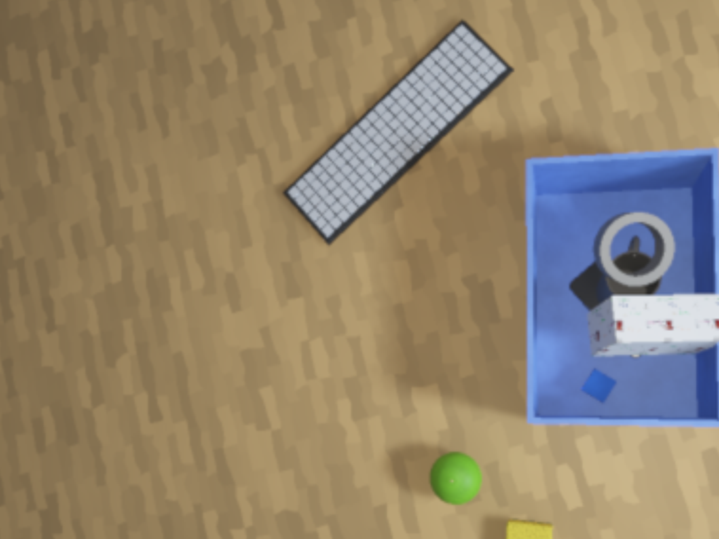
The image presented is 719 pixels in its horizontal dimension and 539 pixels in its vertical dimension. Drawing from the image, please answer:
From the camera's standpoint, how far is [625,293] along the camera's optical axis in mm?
1146

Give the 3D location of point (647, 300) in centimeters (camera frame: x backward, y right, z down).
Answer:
(-95.7, 38.3, 4.1)

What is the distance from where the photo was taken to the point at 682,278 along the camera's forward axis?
1.141 meters

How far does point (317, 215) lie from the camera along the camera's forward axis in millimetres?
1310

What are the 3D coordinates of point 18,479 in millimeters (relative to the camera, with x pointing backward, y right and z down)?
(-1402, -646, 398)

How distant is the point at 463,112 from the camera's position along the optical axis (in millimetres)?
1273

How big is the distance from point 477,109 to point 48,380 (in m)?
0.940

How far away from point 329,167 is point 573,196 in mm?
424

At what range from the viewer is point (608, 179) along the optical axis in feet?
3.703

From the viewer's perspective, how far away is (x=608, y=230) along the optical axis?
1.015 metres

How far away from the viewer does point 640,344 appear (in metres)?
0.955

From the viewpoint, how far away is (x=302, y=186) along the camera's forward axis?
1.326 m

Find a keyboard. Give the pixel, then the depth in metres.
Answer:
[397,131], 1.296 metres

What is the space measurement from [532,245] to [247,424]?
596mm

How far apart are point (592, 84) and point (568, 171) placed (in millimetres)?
226

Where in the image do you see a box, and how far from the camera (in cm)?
(657, 325), 94.8 cm
